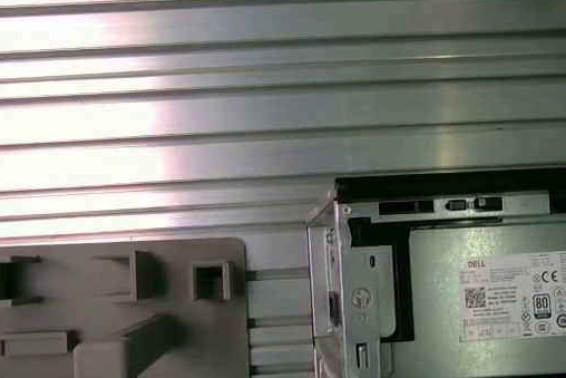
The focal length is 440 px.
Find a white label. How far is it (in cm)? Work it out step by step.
Location: (529, 296)
Edges: (531, 253), (536, 336)
Size in pixels = √((536 - 531)² + (336 - 253)²) = 83 px
Actual size ≈ 4.2 cm
Distance from the camera = focal length × actual size / size in pixels = 440 × 4.2 / 83 = 22.3 cm
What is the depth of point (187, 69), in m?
0.380
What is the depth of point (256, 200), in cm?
37.7
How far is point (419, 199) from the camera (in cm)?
21.1
